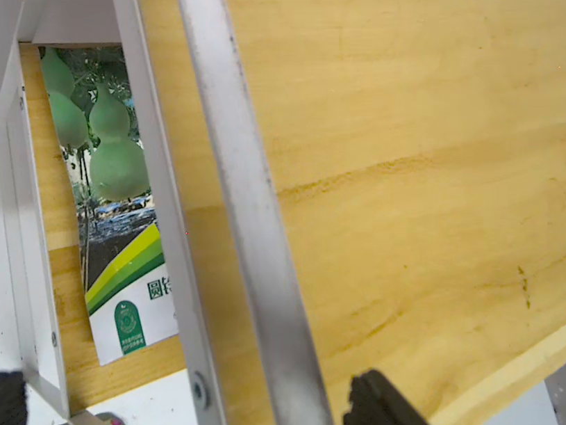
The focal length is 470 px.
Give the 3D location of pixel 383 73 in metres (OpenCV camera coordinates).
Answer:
(0.033, -0.045, 0.166)

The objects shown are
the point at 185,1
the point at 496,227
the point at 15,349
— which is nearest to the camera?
the point at 185,1

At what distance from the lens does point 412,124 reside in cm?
16.9

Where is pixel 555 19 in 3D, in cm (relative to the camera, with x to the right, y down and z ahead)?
(13.3, -9.2, 25.3)

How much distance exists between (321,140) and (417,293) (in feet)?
0.165

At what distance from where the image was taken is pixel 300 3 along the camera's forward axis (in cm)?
15.0

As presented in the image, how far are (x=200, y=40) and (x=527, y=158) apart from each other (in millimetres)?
166

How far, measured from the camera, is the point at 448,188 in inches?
6.82

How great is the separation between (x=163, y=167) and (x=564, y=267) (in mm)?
167

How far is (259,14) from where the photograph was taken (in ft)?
0.452

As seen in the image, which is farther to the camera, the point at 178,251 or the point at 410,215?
the point at 410,215

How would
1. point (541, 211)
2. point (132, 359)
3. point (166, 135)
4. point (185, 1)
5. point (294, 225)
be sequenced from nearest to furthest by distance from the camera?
point (185, 1) < point (166, 135) < point (294, 225) < point (541, 211) < point (132, 359)

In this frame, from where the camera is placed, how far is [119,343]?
0.259 m

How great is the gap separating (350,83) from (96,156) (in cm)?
17.3

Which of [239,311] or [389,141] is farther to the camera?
[389,141]

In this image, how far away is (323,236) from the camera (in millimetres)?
135

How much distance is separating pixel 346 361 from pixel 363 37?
97 mm

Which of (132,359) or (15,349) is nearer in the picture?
(132,359)

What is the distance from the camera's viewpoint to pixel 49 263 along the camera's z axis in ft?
0.794

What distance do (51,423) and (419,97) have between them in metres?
0.369

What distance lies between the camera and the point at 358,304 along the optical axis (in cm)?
13.9

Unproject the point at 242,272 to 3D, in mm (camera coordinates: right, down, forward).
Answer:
(-8, 10, 92)

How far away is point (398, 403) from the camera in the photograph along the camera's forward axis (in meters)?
0.094
